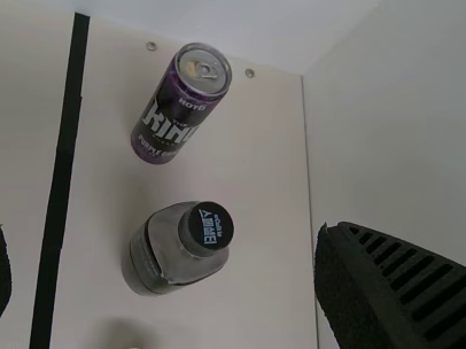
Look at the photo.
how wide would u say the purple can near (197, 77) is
5.1 cm

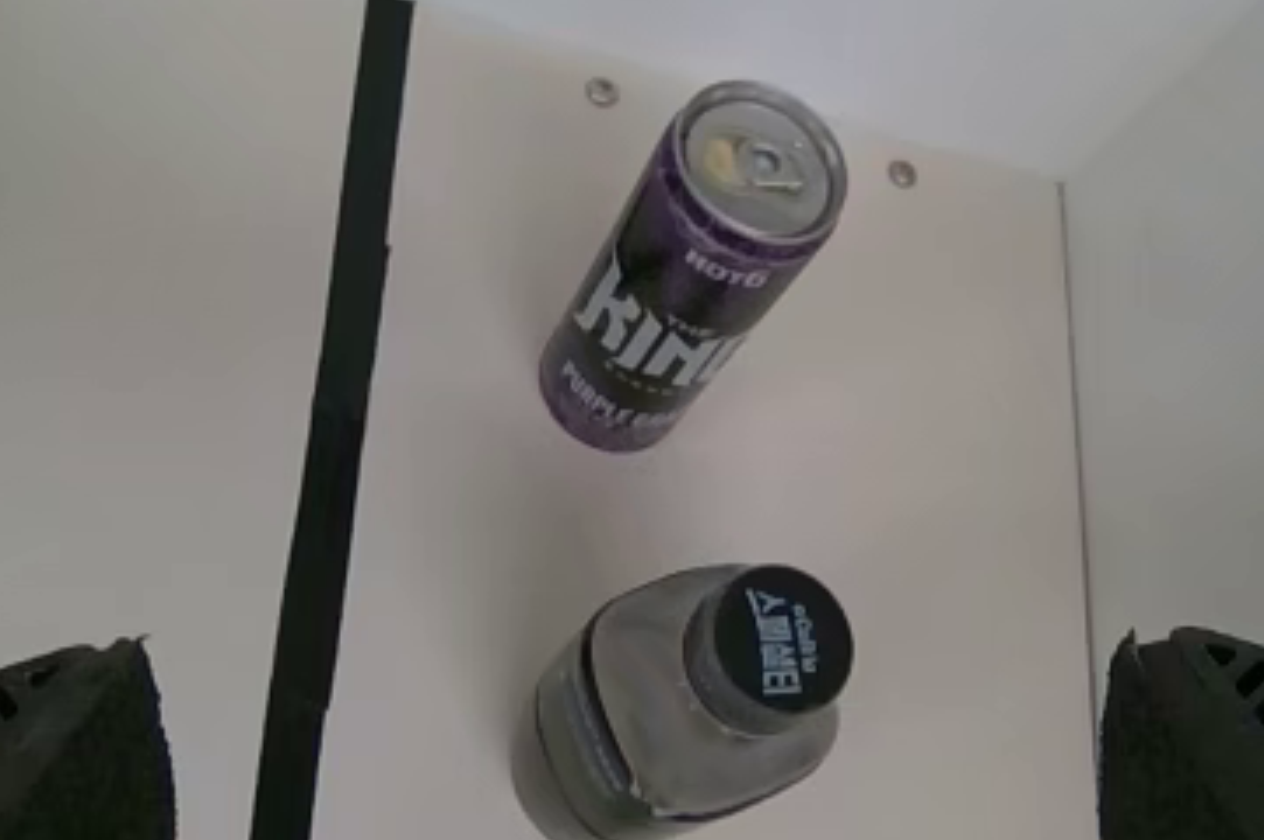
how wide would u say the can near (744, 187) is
5.2 cm

